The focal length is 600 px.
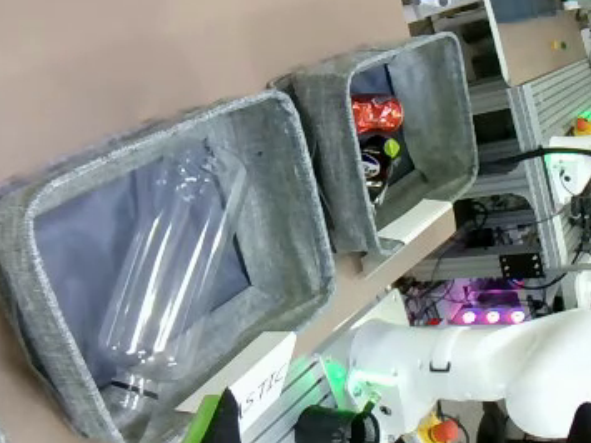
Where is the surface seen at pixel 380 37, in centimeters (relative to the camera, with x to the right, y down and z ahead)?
(12.1, -27.4, 86.4)

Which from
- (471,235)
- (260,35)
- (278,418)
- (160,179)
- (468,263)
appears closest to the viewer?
(160,179)

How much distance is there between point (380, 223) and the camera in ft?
2.549

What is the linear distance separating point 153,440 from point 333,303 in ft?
1.101

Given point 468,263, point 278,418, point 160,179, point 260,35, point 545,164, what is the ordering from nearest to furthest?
point 160,179 < point 260,35 < point 278,418 < point 545,164 < point 468,263

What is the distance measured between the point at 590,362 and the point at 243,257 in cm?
46.0

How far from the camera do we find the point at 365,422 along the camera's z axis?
85.3 cm

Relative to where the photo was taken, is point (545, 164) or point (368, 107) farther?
point (545, 164)

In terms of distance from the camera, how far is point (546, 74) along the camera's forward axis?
1.890 metres

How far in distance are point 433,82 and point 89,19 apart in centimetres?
50.0

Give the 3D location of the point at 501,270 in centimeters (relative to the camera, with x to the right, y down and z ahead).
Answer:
(69.1, 16.1, 194.2)

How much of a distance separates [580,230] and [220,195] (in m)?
1.691

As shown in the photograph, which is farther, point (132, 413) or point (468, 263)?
point (468, 263)

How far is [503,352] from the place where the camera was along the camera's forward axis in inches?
31.48

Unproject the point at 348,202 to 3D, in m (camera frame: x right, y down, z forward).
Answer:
(0.058, -0.021, 0.662)

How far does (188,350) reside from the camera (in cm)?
55.9

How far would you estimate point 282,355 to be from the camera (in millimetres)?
556

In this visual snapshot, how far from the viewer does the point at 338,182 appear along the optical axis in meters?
0.660

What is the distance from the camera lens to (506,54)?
1.632m

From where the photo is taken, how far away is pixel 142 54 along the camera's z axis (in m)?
0.563

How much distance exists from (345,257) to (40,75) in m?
0.419

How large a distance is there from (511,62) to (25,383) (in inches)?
62.65

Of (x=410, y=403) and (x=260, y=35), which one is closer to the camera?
(x=260, y=35)
